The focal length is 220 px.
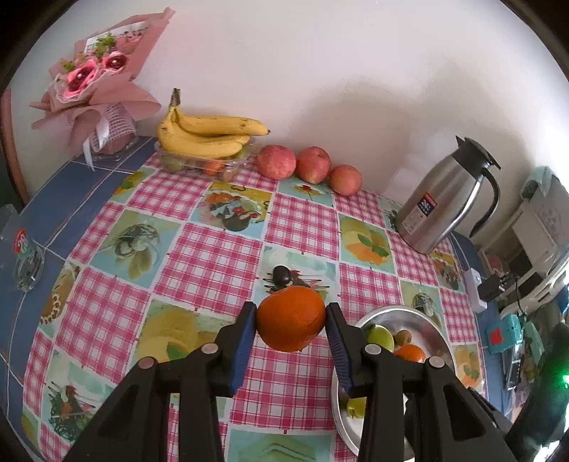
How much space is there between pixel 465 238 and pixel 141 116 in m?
0.945

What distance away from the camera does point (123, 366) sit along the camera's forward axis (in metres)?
0.164

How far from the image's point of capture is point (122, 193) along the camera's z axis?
0.981 feet

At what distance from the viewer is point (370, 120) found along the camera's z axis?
388 millimetres

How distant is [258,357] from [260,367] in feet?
0.039

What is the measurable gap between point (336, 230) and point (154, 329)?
32.5cm

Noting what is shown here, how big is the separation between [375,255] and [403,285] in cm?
7.8

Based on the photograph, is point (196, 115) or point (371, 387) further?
point (196, 115)

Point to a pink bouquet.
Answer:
(96, 82)

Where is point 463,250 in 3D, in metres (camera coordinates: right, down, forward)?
(0.541, 0.002, 0.516)

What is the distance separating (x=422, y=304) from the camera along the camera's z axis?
0.341 meters

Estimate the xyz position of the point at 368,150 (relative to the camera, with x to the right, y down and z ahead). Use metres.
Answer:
(0.186, -0.231, 0.443)

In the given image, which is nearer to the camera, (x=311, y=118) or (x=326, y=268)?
(x=326, y=268)

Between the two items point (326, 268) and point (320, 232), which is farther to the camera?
point (320, 232)

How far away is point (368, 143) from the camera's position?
16.88 inches

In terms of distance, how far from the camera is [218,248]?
298mm

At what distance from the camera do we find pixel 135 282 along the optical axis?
0.749 feet

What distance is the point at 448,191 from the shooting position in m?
0.335

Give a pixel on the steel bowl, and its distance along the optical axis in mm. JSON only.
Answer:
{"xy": [426, 319], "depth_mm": 281}
